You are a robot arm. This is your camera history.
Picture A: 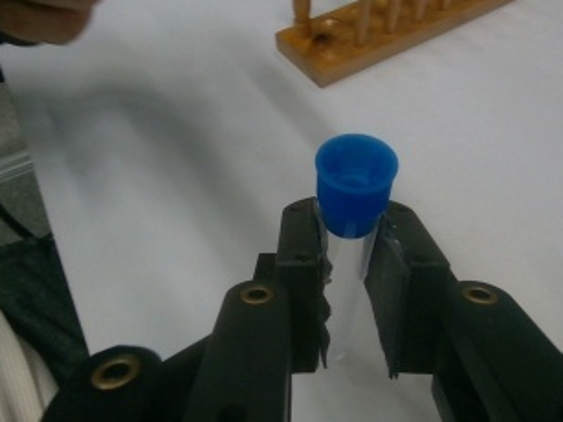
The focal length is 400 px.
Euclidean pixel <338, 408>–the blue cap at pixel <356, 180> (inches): 5.6
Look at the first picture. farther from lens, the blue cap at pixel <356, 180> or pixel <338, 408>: pixel <338, 408>
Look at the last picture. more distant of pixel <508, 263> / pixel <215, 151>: pixel <215, 151>
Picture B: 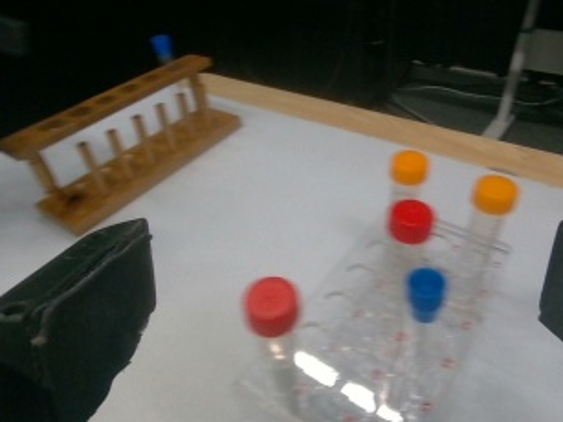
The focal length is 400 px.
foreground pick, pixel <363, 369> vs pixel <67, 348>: pixel <67, 348>
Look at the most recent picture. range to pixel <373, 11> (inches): 60.4
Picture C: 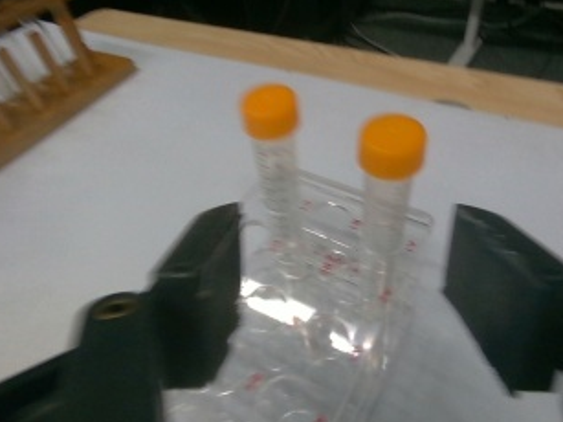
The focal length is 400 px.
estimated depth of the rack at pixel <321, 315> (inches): 8.4
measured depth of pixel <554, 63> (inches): 55.8
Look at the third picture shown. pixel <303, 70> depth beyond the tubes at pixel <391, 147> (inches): 12.1
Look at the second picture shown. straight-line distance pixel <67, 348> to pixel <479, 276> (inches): 8.2
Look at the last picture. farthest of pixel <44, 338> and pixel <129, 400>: pixel <44, 338>
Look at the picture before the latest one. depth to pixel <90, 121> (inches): 15.5
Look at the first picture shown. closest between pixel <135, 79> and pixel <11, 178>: pixel <135, 79>
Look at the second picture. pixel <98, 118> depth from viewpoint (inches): 15.6
